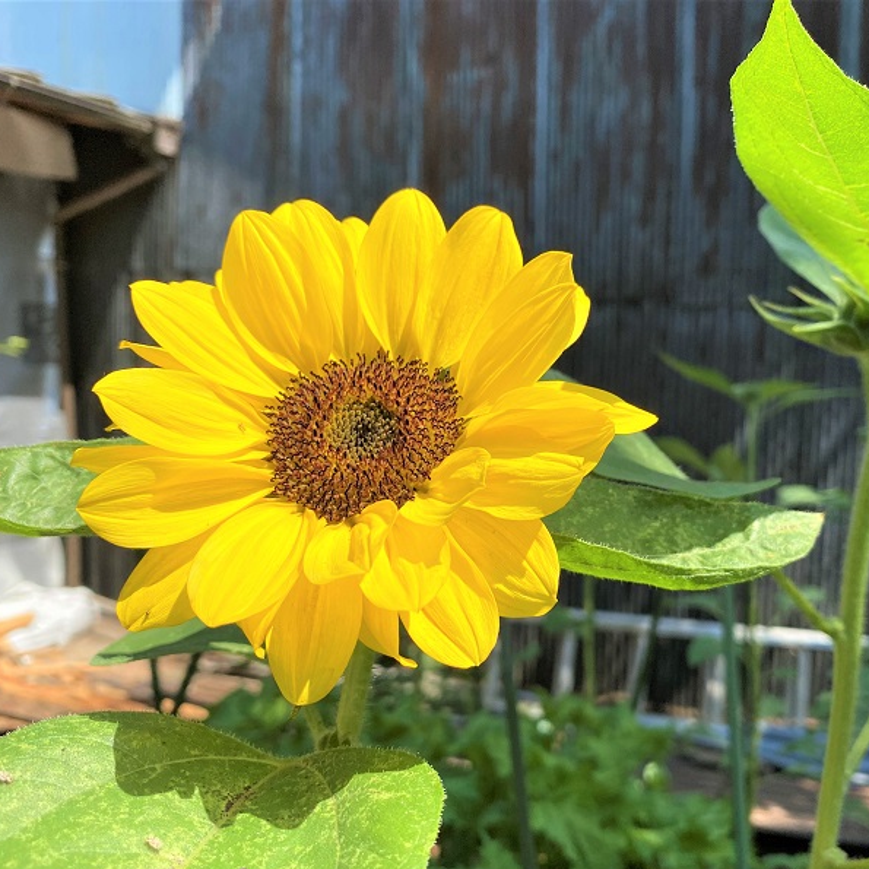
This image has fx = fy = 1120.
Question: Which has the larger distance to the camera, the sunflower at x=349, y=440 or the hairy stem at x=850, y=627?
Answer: hairy stem

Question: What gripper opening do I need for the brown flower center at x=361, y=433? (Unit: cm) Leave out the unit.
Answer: 5.1

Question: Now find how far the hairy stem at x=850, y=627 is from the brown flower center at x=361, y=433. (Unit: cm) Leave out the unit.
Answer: 16.5

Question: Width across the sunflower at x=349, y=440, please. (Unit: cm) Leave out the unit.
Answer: 13.1

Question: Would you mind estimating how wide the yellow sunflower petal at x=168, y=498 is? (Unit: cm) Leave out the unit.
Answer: 2.1

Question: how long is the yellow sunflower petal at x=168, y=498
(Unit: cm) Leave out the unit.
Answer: 4.4

